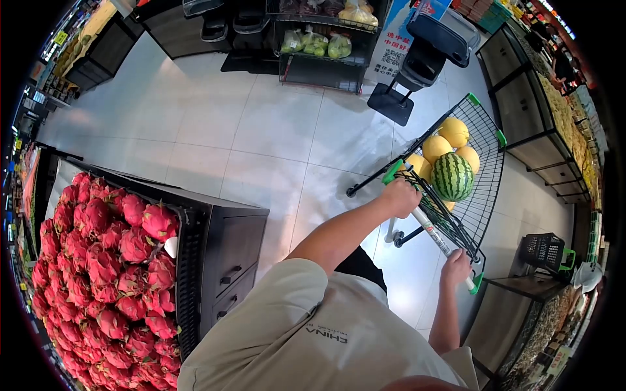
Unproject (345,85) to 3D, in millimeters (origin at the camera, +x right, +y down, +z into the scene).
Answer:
(254, -840, 1300)

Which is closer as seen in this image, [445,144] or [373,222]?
[373,222]

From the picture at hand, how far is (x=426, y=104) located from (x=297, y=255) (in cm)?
158.1

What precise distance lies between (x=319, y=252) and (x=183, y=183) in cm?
135.8

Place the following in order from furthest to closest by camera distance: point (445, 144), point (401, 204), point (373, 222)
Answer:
point (445, 144) > point (401, 204) > point (373, 222)

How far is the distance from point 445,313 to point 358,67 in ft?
5.260

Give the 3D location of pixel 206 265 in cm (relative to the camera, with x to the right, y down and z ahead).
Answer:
(-34.1, 21.8, 56.0)

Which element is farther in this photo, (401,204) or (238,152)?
(238,152)

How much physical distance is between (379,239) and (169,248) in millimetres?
1196

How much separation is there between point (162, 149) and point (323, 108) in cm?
137.3

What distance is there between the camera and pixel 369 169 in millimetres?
1308

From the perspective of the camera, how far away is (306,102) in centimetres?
132.3

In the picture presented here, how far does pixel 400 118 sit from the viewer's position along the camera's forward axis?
4.308ft

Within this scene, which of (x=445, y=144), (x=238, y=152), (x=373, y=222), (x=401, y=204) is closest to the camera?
(x=373, y=222)

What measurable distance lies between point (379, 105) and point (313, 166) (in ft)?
2.362

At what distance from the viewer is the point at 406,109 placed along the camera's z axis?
4.224ft

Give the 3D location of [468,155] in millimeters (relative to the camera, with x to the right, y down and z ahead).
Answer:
(793, -216, 768)

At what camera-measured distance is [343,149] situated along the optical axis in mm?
1326

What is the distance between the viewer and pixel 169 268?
40.5 centimetres

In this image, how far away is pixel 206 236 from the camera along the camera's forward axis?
20.94 inches

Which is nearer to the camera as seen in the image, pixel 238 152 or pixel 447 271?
pixel 447 271

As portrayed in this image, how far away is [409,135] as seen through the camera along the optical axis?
4.272ft

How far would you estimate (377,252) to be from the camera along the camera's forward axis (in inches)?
49.03
